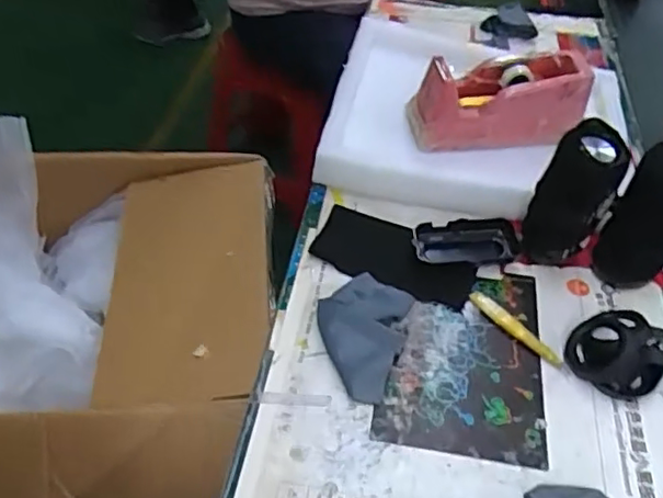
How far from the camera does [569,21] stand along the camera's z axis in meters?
1.07

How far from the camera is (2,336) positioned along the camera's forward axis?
0.66 m

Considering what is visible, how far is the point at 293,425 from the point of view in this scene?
0.54 meters

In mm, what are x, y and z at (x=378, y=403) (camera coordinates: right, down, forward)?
(41, 132, 559)

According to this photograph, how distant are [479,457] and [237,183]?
1.523 ft

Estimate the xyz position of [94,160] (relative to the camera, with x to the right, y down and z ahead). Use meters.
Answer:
(-0.326, -0.122, 0.897)

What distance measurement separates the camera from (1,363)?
658mm

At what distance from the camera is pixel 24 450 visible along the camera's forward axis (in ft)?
1.93

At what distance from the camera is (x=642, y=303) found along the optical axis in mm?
646

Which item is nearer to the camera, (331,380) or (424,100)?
(331,380)

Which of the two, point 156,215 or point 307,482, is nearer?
point 307,482

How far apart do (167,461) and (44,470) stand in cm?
10.9

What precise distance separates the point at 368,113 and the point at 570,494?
1.568 feet

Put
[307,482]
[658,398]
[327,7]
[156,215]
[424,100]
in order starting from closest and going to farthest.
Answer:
1. [307,482]
2. [658,398]
3. [424,100]
4. [156,215]
5. [327,7]

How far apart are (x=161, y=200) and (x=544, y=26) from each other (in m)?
0.68

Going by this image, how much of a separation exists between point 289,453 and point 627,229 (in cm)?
39.5

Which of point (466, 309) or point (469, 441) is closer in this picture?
point (469, 441)

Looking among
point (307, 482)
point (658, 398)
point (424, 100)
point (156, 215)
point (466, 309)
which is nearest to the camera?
point (307, 482)

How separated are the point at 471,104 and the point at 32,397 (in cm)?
57.4

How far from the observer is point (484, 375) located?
23.00 inches

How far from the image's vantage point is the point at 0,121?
2.728 ft

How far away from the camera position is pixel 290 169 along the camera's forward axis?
5.668 feet

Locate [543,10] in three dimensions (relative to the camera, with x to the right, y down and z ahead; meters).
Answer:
(0.359, -0.405, 1.104)
